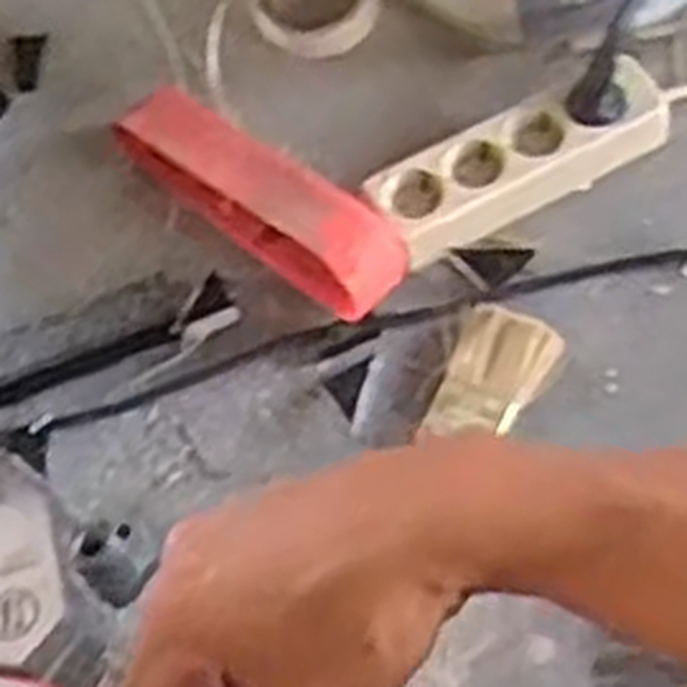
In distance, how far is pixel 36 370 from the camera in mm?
906

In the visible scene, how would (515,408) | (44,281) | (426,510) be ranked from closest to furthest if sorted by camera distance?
1. (426,510)
2. (515,408)
3. (44,281)

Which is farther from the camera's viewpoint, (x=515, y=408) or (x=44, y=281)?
(x=44, y=281)

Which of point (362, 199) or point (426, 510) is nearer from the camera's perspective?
point (426, 510)

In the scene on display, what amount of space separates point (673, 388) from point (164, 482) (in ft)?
1.000

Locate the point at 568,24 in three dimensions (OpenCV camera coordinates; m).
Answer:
(0.149, -0.212, 0.972)

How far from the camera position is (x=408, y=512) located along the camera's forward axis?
421 millimetres

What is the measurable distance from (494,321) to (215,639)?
46.7 cm

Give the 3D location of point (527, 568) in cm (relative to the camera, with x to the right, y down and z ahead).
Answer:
(5.2, 6.4, 41.9)

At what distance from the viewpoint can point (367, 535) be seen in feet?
1.386

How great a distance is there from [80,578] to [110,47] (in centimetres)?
42.8

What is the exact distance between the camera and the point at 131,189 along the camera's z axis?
3.316ft

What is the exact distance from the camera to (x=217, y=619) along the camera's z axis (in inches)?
17.39

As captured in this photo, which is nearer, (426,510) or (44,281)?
(426,510)

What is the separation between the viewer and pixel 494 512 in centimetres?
41.3

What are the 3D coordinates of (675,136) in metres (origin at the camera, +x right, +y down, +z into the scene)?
(0.212, -0.132, 0.934)

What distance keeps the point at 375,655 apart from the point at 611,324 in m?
0.489

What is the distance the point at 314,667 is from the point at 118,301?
548 millimetres

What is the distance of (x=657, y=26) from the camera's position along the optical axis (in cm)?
97.7

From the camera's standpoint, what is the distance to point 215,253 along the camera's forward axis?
0.975 meters

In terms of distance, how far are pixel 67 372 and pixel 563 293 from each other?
0.309 meters

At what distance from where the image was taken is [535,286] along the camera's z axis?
897 millimetres

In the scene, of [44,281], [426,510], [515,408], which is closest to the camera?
[426,510]
